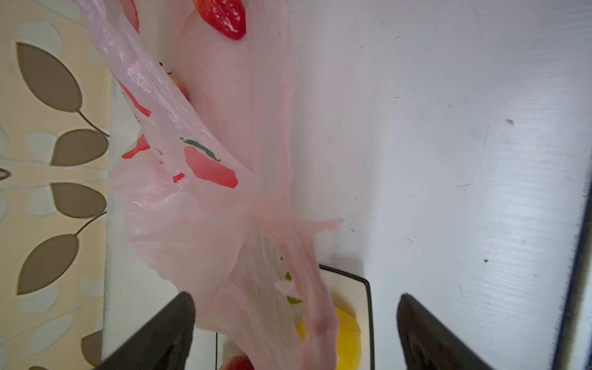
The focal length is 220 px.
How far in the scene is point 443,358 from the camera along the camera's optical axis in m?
0.066

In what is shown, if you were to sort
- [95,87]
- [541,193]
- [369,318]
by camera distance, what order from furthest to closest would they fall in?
[95,87] → [369,318] → [541,193]

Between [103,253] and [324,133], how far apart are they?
0.599 meters

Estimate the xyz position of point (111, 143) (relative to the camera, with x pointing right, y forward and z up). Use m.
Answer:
(-0.404, 0.485, 0.085)

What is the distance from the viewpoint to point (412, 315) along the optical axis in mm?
82

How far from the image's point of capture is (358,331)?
0.667 feet

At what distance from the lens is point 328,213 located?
0.252 m

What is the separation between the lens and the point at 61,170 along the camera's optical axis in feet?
1.470

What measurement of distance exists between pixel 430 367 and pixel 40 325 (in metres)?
0.708

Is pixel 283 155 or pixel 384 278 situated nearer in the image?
pixel 384 278

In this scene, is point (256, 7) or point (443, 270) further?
point (256, 7)

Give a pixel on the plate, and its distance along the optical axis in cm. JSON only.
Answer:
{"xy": [368, 309], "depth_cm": 21.5}

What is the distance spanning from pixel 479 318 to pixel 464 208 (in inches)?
3.49

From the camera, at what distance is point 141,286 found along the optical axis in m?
0.442

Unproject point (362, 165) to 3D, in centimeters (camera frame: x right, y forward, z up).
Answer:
(7.0, 23.2, 1.9)

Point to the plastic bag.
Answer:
[199, 203]

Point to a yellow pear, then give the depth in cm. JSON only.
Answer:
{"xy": [348, 341], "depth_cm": 19.2}

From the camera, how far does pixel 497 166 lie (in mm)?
182

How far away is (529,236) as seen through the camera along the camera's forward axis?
175mm

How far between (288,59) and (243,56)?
73 millimetres
